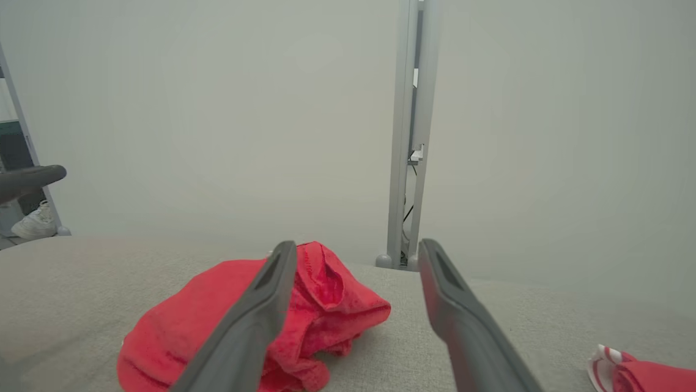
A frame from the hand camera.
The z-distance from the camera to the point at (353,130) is 25 in.
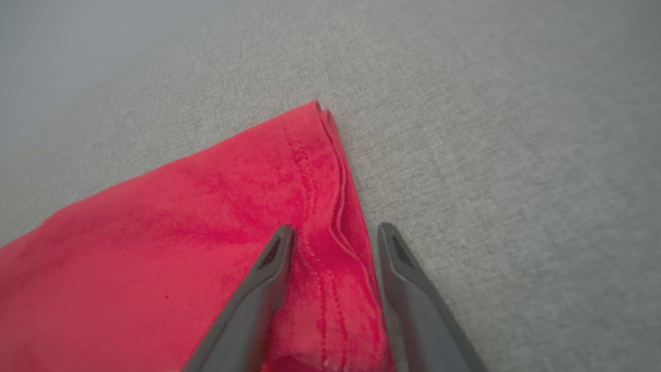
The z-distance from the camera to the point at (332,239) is 4 in.
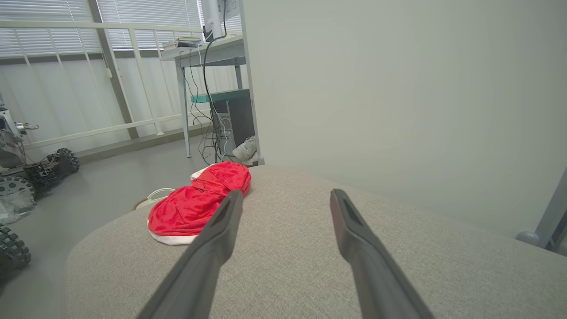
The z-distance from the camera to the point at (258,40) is 32 in.
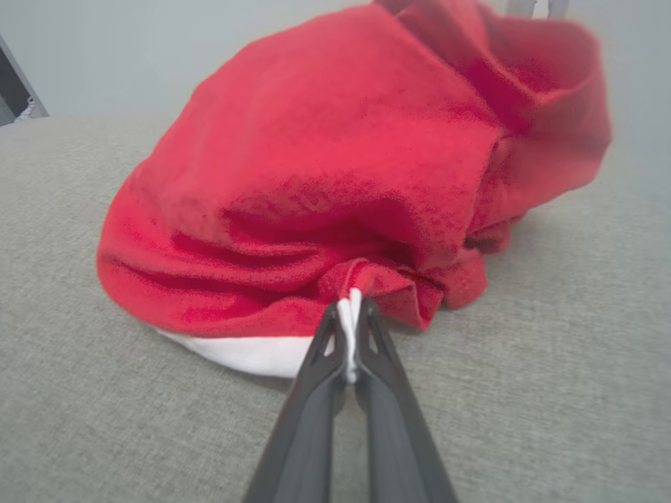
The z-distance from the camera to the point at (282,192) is 4 in.
